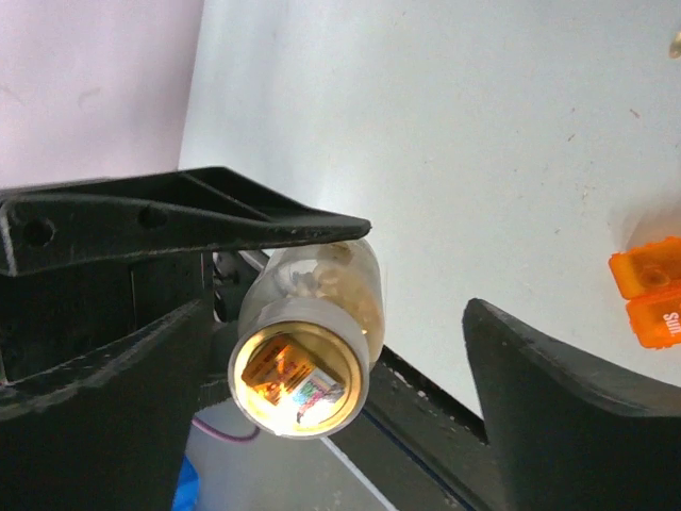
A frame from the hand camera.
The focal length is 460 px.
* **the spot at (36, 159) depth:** 24in
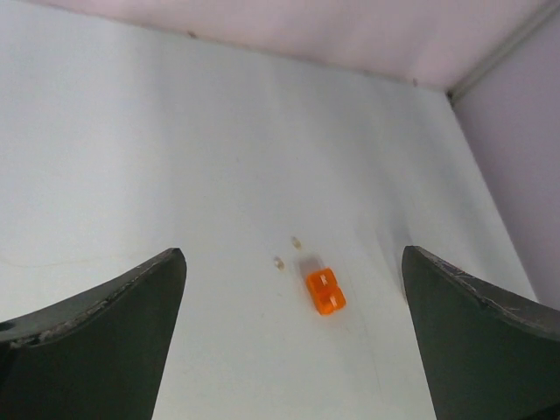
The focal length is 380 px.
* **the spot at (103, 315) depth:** 4in
